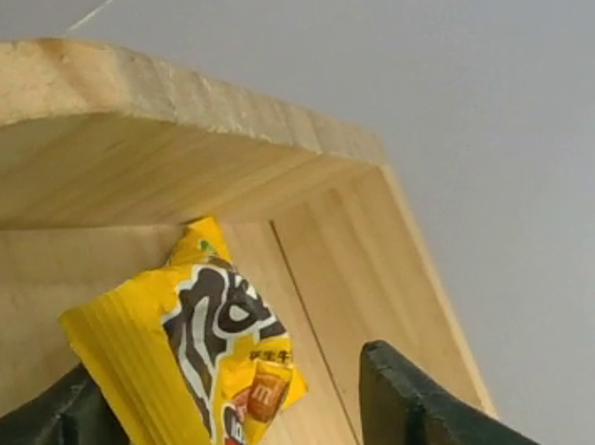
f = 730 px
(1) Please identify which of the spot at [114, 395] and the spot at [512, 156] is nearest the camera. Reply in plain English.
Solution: Between the spot at [114, 395] and the spot at [512, 156], the lens is nearest to the spot at [114, 395].
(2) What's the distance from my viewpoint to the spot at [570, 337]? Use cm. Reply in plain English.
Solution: The estimated depth of the spot at [570, 337] from the camera is 31.8 cm.
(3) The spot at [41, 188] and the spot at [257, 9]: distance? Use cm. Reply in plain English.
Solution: Straight-line distance, the spot at [41, 188] to the spot at [257, 9]: 28.4 cm.
